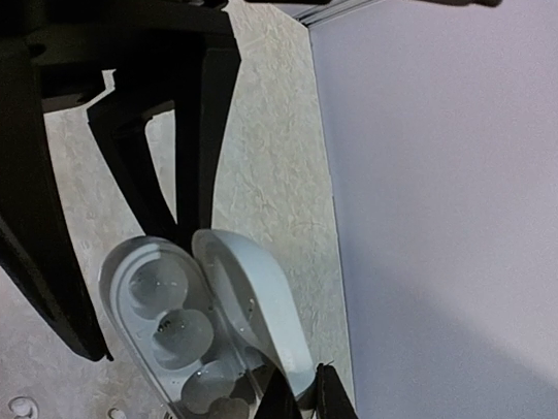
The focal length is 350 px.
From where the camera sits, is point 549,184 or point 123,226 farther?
point 549,184

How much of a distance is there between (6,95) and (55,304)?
0.150ft

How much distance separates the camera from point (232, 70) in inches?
4.10

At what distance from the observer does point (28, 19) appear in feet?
0.15

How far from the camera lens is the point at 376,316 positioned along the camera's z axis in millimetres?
654

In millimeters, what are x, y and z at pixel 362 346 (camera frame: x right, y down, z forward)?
(168, 281, 671)

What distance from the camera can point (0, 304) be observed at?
0.22 m

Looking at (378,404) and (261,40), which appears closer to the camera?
(261,40)

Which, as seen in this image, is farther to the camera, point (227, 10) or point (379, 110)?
point (379, 110)

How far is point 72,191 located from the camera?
0.944 ft

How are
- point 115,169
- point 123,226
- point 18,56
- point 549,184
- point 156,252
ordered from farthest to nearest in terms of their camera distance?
point 549,184
point 123,226
point 115,169
point 156,252
point 18,56

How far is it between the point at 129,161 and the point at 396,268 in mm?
592

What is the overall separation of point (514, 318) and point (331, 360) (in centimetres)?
34.0

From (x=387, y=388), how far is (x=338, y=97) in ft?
2.00

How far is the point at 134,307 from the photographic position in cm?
7.1

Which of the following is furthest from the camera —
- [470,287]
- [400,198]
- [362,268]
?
[362,268]

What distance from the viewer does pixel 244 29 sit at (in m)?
0.52

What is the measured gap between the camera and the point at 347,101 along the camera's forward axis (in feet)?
2.24

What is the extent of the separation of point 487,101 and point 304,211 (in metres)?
0.38

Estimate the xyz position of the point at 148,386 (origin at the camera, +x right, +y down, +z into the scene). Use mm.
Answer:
(-137, 183, 317)

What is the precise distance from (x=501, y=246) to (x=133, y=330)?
60.6cm

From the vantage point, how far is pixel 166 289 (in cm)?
7.8

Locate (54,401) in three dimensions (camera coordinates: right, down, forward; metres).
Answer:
(-0.200, 0.170, 0.236)
